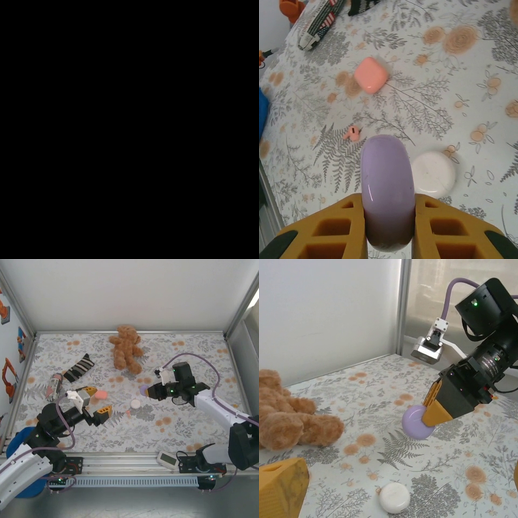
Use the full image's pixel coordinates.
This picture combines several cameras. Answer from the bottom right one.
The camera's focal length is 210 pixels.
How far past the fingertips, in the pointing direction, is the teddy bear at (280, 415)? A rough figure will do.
About 22 centimeters.
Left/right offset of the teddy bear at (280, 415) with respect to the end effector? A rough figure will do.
Left: 21 centimeters.
